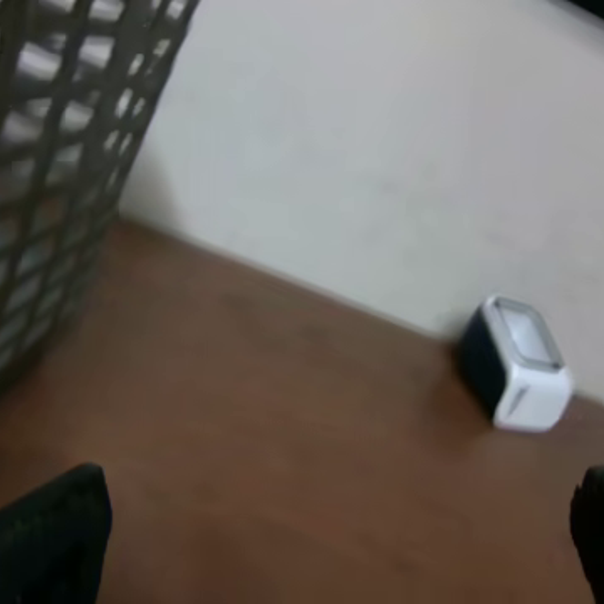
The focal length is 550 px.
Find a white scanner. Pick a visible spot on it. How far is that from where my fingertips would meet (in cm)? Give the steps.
Where the fingertips would meet: pixel (332, 495), depth ≈ 9.5 cm
White scanner: pixel (515, 363), depth ≈ 52.7 cm
Ahead = object depth - fingertip depth = 52.7 - 9.5 = 43.2 cm
Right of the fingertips ≈ 17.3 cm
Down from the fingertips ≈ 2.5 cm
Straight-line distance = sqrt(ahead^2 + right^2 + down^2) = sqrt(43.2^2 + 17.3^2 + 2.5^2) = 46.6 cm
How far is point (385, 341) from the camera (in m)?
0.602
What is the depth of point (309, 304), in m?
0.604
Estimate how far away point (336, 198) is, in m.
0.597
